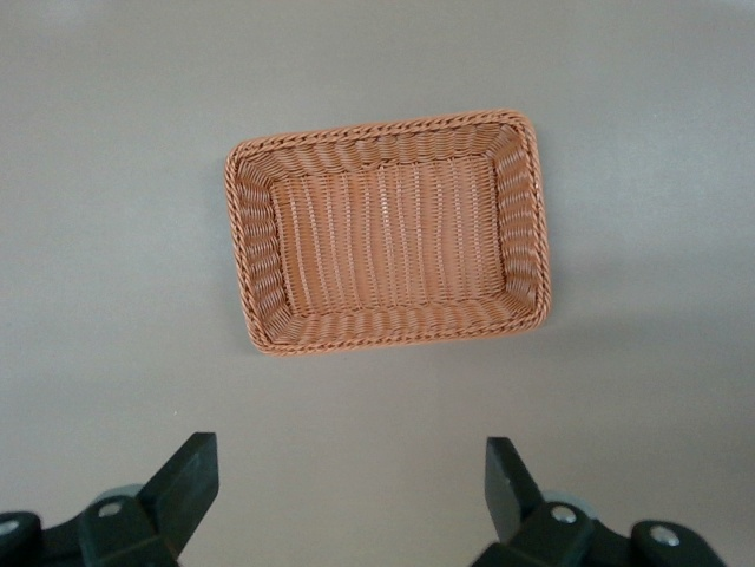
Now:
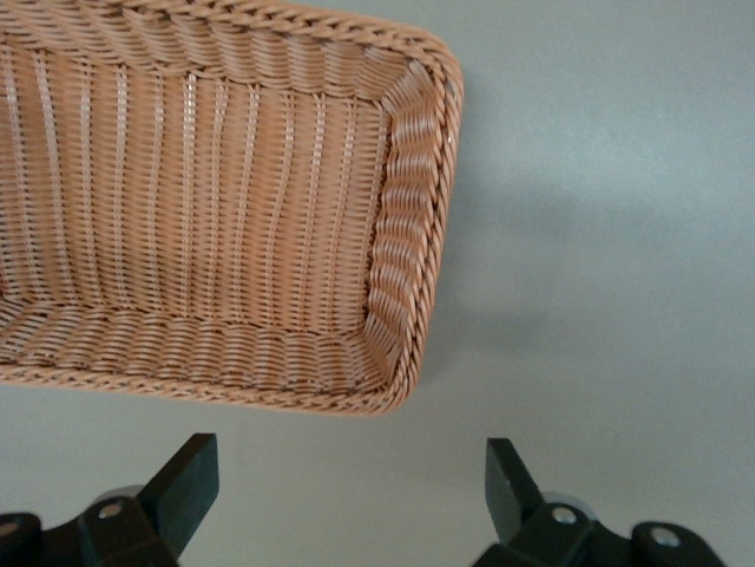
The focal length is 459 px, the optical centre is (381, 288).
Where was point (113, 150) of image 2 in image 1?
[345, 220]
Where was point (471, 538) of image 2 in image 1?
[619, 437]
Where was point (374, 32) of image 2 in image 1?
[481, 117]
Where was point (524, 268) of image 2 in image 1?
[598, 228]
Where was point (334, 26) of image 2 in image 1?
[461, 120]
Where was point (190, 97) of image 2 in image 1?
[382, 178]
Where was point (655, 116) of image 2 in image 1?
[652, 116]
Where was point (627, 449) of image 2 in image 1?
[718, 343]
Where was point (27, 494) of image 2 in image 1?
[312, 449]
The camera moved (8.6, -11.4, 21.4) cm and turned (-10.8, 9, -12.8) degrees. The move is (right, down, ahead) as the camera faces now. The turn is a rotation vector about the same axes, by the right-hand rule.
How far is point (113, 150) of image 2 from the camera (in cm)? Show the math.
Match in image 1: (345, 220)
Lens distortion: small
With the camera's turn undone = (345, 220) rotated by (10.8, -9, 12.8) degrees = (295, 110)
Parallax in x = 295 − 113 = 182 px
Pixels from centre = 295 − 381 = -86 px
Depth = (focal length × move right − pixels from centre × move ahead) ÷ parallax = (459 × 8.6 − (-86) × 21.4) ÷ 182 = (3947.4 − (-1840.4)) ÷ 182 = 5787.8 ÷ 182 = 31.8 cm
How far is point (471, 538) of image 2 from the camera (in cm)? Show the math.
Match in image 1: (619, 437)
Lens distortion: small
With the camera's turn undone = (619, 437) rotated by (10.8, -9, 12.8) degrees = (500, 376)
Parallax in y = 376 − 538 = -162 px
Pixels from centre = 376 − 288 = 88 px
Depth = (focal length × move down − pixels from centre × move ahead) ÷ parallax = (459 × (-11.4) − 88 × 21.4) ÷ (-162) = (-5232.6 − 1883.2) ÷ (-162) = -7115.8 ÷ (-162) = 43.9 cm
